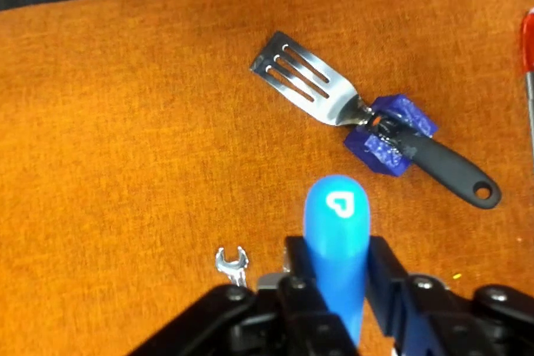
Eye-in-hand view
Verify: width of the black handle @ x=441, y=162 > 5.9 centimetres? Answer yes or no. no
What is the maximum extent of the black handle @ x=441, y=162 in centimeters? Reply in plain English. Roughly 9 centimetres at its longest.
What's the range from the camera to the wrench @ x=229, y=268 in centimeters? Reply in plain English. Roughly 38 centimetres.
